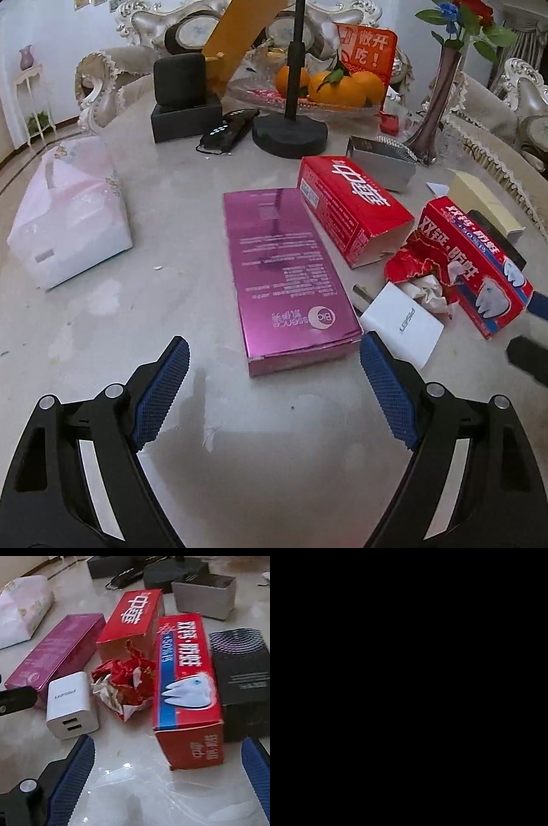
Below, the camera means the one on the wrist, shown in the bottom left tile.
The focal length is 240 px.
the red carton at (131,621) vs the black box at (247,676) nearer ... The black box.
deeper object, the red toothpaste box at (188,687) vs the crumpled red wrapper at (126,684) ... The crumpled red wrapper.
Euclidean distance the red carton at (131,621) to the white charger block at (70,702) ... 96 millimetres.
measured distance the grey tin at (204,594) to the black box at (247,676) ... 142 millimetres.
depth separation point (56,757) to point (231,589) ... 50 millimetres.
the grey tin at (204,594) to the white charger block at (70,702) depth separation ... 62 millimetres.
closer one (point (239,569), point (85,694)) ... Point (85,694).
